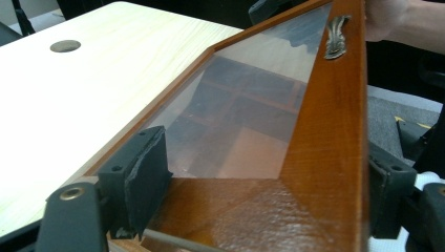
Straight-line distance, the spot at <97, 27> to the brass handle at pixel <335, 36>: 505 millimeters.
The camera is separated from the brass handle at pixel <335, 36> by 137 millimeters.
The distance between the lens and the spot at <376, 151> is 78 millimeters.
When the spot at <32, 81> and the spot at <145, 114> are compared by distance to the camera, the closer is the spot at <145, 114>.
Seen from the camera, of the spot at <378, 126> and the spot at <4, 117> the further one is the spot at <378, 126>.
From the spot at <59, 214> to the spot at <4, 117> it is 330 millimeters.
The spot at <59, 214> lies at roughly 57 millimeters from the camera.
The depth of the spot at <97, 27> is 481 millimeters.
